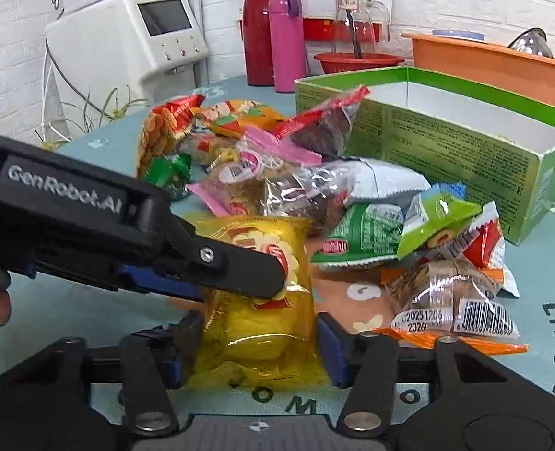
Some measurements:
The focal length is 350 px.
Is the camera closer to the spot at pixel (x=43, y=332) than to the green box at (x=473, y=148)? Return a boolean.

true

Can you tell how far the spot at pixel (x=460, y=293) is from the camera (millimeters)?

Somewhere near 131 millimeters.

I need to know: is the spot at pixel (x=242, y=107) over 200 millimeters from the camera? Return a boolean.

true

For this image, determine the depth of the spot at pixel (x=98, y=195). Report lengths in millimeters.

79 millimeters, roughly.

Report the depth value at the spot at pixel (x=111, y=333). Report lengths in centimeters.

I'd say 17.8 centimeters.

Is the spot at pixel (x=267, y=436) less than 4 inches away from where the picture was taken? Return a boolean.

true

